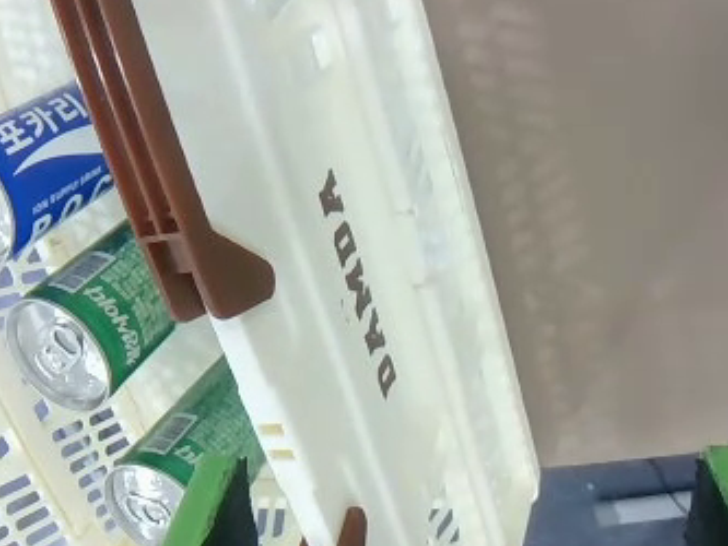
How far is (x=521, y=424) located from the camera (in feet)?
1.245

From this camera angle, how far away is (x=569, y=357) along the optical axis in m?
0.373

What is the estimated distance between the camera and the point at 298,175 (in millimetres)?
198

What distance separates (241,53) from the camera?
172 mm

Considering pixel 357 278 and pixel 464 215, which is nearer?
pixel 357 278

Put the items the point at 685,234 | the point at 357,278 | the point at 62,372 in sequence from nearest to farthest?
the point at 357,278
the point at 62,372
the point at 685,234

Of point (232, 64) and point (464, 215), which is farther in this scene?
point (464, 215)

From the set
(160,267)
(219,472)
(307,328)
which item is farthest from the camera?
(307,328)

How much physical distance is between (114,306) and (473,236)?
155 millimetres

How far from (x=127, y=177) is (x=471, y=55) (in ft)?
0.674

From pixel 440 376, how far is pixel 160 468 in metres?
0.118

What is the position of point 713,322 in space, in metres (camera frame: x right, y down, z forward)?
(0.161, 0.024, 0.341)

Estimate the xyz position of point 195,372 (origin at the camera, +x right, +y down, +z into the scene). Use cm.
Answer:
(-9.8, 5.8, 45.2)

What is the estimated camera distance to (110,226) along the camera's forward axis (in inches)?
13.39

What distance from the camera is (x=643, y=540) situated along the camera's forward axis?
58.92 inches

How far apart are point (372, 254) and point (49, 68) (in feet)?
0.798

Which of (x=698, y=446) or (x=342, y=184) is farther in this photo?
(x=698, y=446)

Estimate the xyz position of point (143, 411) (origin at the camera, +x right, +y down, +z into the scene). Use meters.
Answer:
(-0.139, 0.087, 0.481)

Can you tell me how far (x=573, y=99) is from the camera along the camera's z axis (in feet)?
1.035

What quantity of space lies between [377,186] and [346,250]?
37 millimetres

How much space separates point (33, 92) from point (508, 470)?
1.027 feet

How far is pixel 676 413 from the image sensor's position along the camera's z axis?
0.369 metres

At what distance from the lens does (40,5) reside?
37.3 cm
